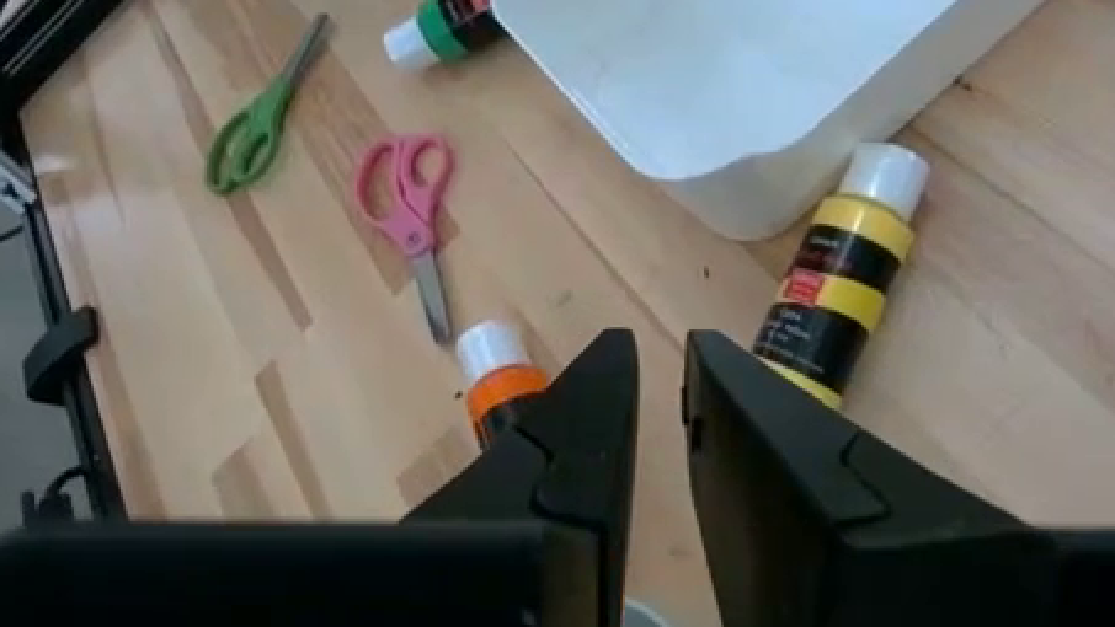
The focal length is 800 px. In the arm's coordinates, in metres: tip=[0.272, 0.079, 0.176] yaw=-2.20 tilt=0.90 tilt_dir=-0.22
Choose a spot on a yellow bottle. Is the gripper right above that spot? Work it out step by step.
Yellow bottle: pixel (838, 281)
Spot straight below the gripper: (878, 502)
Error right in the picture ≈ 0.001 m
Error up in the picture ≈ 0.066 m
Picture right, in the arm's axes = (cos(yaw), sin(yaw)) = (cos(-2.20), sin(-2.20)) = (-0.589, -0.808)
Picture up, in the arm's axes = (-sin(yaw), cos(yaw)) = (0.808, -0.589)
Move = error right · picture right + error up · picture up = 0.001 · (-0.589, -0.808) + 0.066 · (0.808, -0.589) = (0.053, -0.040) m
Goal = tip + move = (0.272, 0.079) + (0.053, -0.040) = (0.325, 0.039) m
Distance to move = √(0.053² + (-0.040)²) = 0.066 m
Lined up (within 0.02 m)? 0.066 ≥ 0.02, so no
